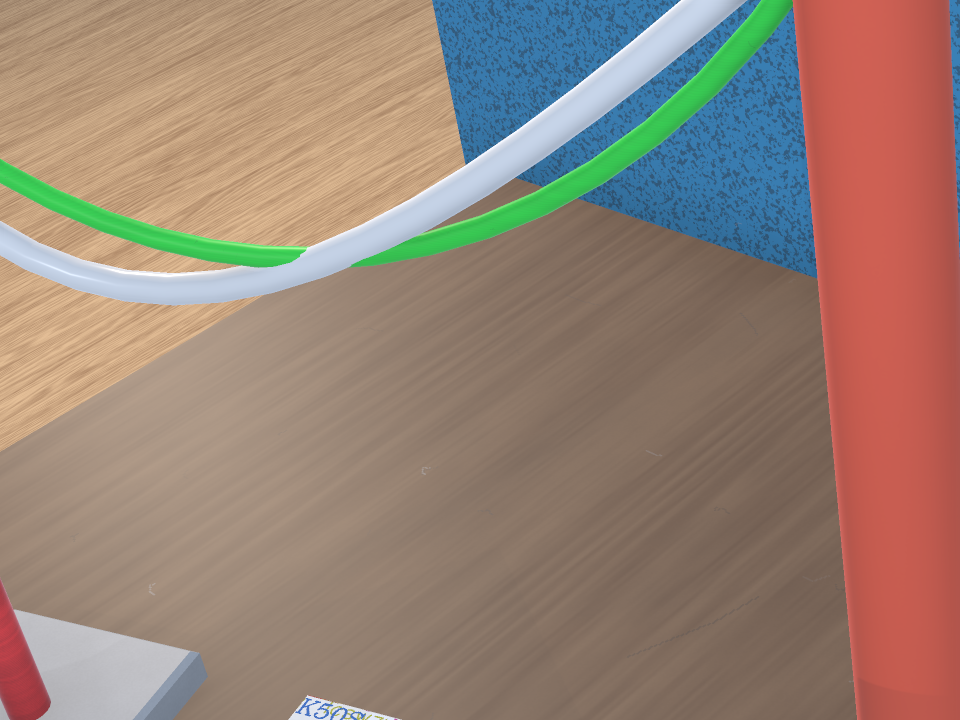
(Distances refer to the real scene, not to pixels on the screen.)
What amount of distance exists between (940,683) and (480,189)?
148 mm

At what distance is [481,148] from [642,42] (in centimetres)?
56.0

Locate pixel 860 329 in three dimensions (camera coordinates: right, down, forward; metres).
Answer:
(0.074, -0.006, 0.355)

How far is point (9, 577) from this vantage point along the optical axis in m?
0.70

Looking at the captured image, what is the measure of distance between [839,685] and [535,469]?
0.17m

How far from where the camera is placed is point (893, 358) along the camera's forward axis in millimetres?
356

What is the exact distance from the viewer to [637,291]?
793 mm

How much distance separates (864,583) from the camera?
393mm

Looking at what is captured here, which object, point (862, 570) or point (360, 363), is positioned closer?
point (862, 570)

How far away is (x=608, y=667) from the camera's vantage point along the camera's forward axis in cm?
60.1

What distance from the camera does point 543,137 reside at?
37.6 cm

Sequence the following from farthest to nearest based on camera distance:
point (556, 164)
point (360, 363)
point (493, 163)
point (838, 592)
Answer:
point (556, 164) → point (360, 363) → point (838, 592) → point (493, 163)

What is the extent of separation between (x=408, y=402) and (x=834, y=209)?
42.3 centimetres

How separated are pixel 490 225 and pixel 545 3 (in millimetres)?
442

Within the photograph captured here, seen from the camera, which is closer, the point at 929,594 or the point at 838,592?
the point at 929,594

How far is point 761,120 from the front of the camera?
2.474ft

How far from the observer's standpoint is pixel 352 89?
10.449ft

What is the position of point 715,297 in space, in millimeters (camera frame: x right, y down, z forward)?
(100, -27, 778)

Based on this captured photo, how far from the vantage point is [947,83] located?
33.1 cm

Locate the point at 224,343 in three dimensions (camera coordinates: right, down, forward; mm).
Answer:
(-114, -7, 819)

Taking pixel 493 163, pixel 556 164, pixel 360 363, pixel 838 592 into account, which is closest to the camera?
pixel 493 163

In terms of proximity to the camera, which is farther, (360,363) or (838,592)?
(360,363)

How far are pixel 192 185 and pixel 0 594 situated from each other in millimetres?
2442
